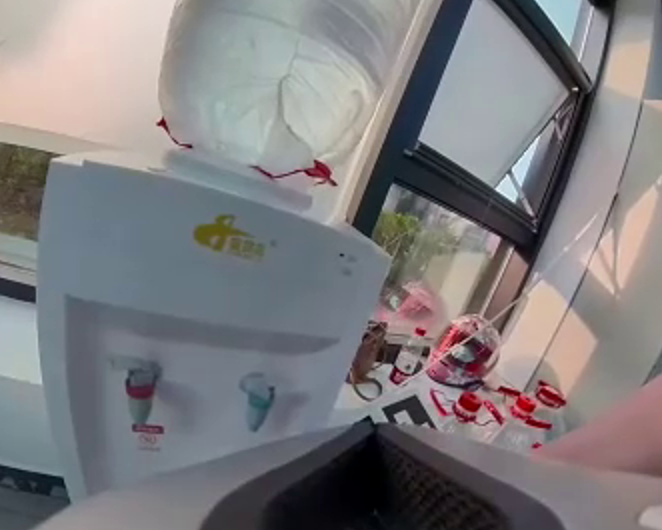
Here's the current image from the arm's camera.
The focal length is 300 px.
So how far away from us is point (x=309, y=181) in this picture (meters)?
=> 0.317 meters or so.
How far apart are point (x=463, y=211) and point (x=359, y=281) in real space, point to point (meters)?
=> It comes to 0.879 meters.
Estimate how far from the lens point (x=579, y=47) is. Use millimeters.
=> The camera is 1084 millimeters from point (x=579, y=47).
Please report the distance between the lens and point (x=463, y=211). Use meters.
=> About 1.007 meters from the camera.
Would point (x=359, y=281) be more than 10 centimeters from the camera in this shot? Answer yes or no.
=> Yes.
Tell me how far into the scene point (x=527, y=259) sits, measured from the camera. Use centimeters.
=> I'd estimate 123.7 centimeters.
